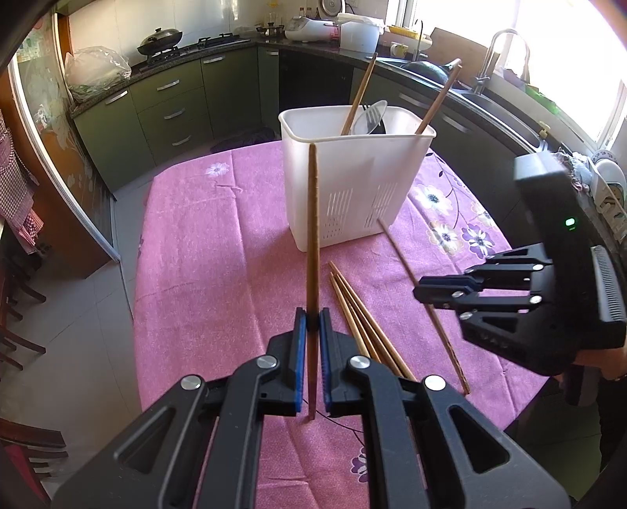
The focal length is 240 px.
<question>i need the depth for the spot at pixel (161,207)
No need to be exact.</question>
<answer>330 millimetres</answer>
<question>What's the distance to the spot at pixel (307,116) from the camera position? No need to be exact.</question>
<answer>198 millimetres</answer>
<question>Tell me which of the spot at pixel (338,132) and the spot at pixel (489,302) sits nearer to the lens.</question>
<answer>The spot at pixel (489,302)</answer>
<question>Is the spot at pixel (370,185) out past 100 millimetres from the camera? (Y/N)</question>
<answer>Y</answer>
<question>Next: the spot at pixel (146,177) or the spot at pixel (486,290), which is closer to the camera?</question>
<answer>The spot at pixel (486,290)</answer>
